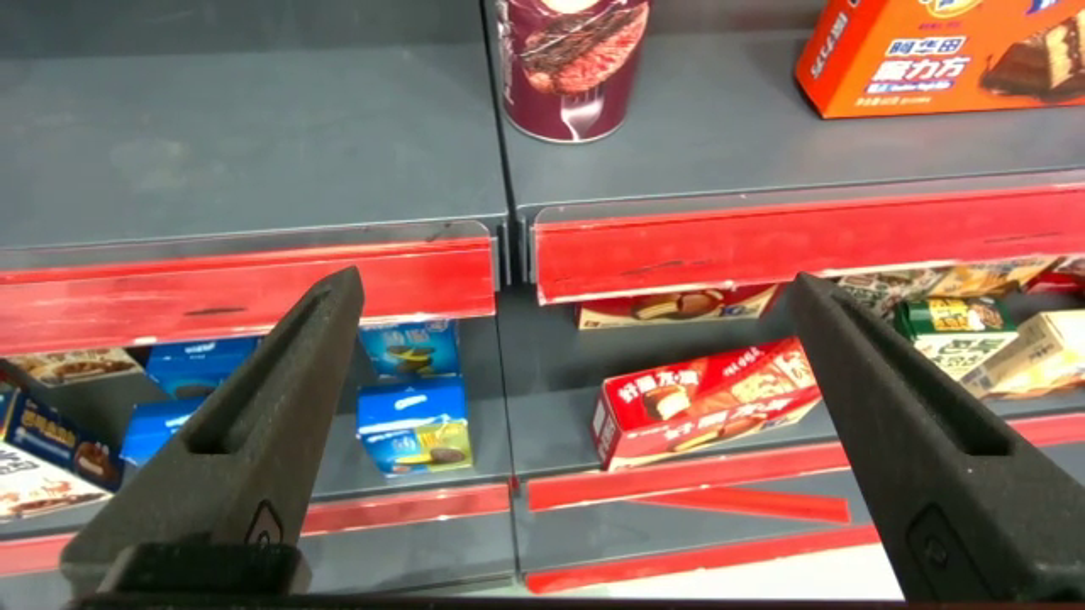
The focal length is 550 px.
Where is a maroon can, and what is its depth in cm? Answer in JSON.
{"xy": [573, 61], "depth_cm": 23.3}
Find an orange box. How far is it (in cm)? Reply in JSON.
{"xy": [933, 49], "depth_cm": 25.1}
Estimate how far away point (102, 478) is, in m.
0.510
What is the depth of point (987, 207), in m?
0.262
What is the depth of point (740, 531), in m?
0.868
